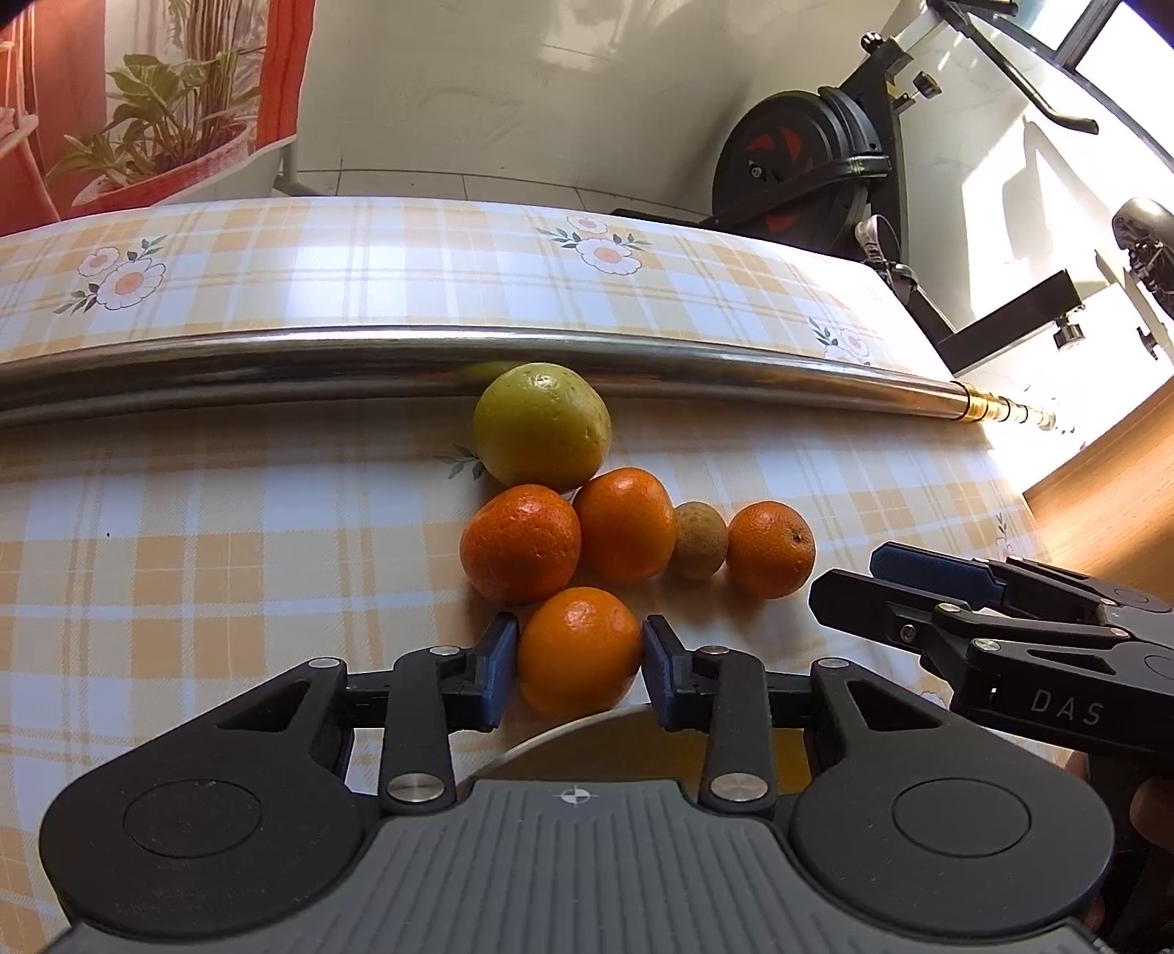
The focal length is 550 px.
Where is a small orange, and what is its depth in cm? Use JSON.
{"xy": [772, 541], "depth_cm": 18.7}
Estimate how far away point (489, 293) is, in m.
0.248
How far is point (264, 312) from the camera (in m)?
0.202
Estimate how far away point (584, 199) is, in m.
1.223
